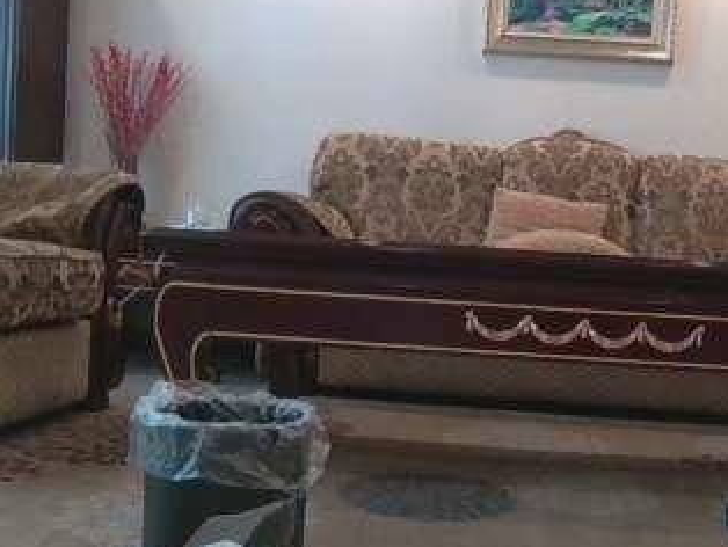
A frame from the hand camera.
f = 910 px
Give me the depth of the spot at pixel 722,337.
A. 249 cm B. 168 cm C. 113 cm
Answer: B.
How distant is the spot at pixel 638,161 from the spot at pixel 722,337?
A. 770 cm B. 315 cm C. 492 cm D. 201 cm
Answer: D.
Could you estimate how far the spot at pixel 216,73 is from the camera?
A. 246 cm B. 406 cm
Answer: B.
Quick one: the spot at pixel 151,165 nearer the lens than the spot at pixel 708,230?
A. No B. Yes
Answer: A.
